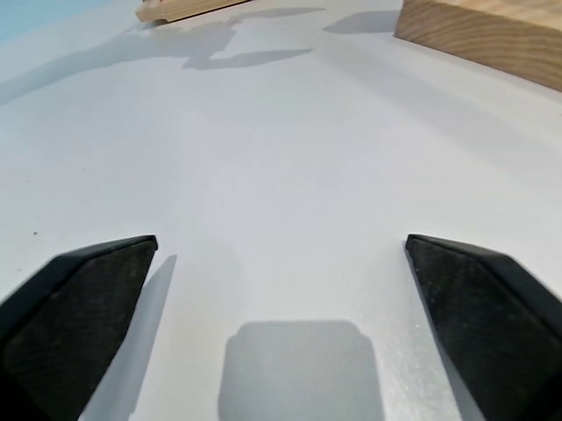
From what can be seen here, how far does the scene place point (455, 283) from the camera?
72 millimetres

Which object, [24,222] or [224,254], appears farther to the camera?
[24,222]

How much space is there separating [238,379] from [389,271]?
0.205ft

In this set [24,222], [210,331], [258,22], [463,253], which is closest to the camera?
[463,253]

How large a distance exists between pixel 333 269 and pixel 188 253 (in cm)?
6.0

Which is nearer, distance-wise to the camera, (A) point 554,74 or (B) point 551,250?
(B) point 551,250

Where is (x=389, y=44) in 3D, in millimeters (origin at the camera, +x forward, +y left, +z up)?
(207, -85, 141)

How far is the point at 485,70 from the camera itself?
169mm

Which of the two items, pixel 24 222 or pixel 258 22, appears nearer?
pixel 24 222

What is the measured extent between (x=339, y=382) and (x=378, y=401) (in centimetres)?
1.1

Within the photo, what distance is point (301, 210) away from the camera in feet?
0.38

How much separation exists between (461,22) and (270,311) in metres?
0.22

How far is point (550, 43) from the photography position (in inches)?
5.52

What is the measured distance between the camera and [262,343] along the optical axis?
8.7 cm

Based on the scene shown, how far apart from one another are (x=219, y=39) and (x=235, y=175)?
0.20 m

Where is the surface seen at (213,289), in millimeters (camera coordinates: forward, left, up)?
(100, 25, -24)

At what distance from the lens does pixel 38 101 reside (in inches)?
9.13

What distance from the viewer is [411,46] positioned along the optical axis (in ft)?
0.66

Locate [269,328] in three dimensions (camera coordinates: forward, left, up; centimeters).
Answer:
(8.9, 0.4, -3.4)

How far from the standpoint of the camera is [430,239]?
3.20 inches

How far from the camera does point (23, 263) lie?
0.12 metres

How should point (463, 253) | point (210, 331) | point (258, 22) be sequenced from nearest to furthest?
point (463, 253), point (210, 331), point (258, 22)
